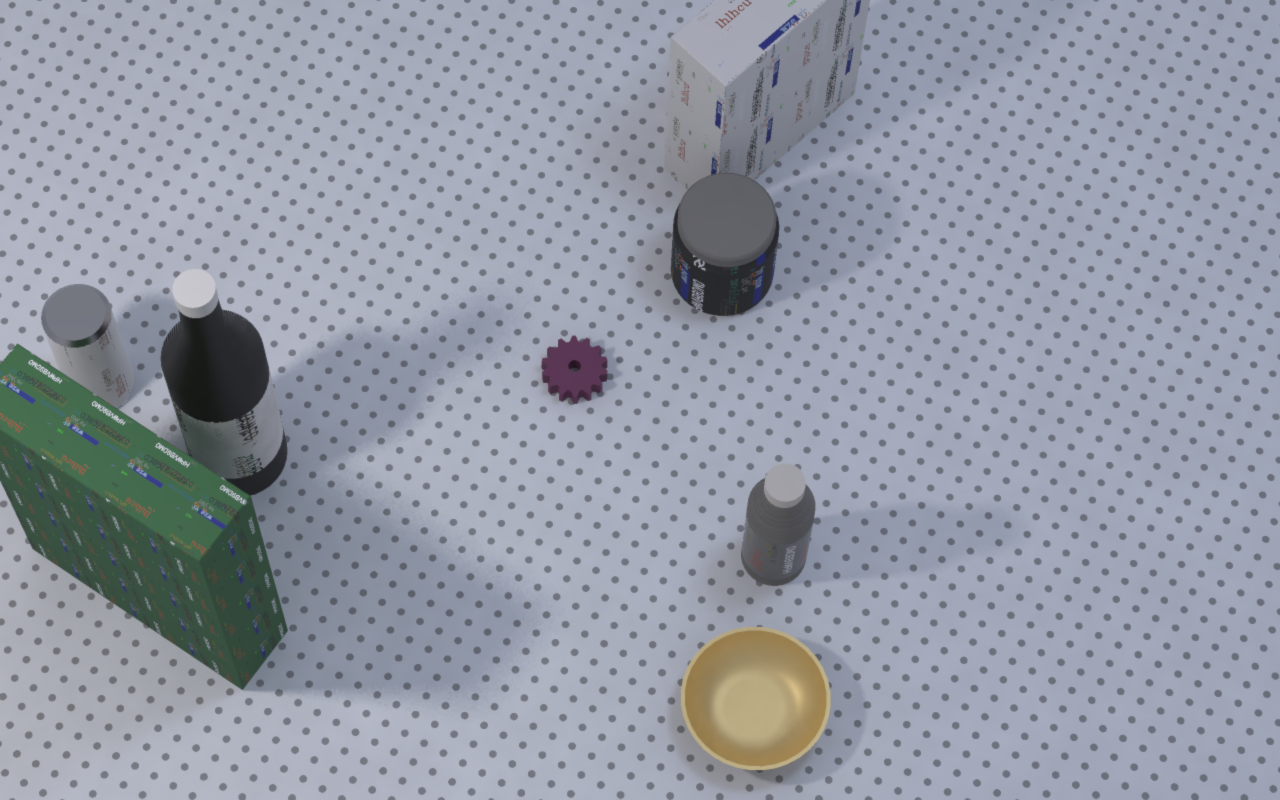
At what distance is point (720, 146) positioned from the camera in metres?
2.381

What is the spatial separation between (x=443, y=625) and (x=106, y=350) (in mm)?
332

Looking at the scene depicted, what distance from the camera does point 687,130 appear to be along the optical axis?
7.910 ft

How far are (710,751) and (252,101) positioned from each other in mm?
679

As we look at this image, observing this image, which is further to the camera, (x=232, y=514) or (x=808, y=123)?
(x=808, y=123)

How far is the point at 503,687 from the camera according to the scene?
2.327m

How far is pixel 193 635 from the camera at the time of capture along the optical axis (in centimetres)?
226.7

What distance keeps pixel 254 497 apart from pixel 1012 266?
2.095 feet

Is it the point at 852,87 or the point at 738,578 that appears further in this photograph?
the point at 852,87

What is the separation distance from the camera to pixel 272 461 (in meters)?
2.358

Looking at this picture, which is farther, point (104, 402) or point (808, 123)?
point (808, 123)

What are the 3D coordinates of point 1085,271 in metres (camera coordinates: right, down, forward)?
(0.362, -0.104, 2.475)

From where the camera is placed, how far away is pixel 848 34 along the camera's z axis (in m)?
2.418

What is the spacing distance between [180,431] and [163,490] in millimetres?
328

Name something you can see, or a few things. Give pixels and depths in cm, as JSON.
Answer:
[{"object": "bottle", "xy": [222, 388], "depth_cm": 220.7}]

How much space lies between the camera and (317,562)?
7.759 feet

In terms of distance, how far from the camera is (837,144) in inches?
99.13

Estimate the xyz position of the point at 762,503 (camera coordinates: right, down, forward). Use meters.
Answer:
(0.091, 0.077, 2.254)
